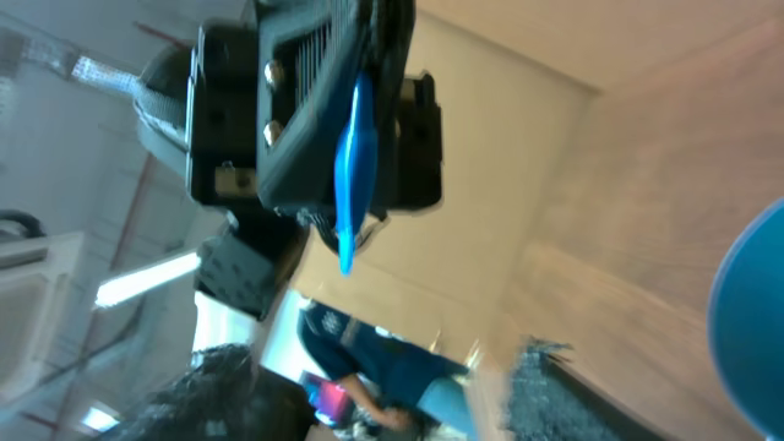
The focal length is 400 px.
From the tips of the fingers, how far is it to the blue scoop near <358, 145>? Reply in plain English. Around 59 mm to the blue scoop near <358, 145>.
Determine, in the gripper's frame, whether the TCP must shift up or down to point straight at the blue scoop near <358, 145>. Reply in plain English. To aim directly at the blue scoop near <358, 145>, the end effector must shift, in its own frame, up.
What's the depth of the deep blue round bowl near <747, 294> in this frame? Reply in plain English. 287 mm, roughly.
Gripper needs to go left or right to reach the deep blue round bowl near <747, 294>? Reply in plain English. Right, no doubt.
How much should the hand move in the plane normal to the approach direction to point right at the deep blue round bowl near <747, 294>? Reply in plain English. Move the gripper 261 mm to the right and 98 mm down.
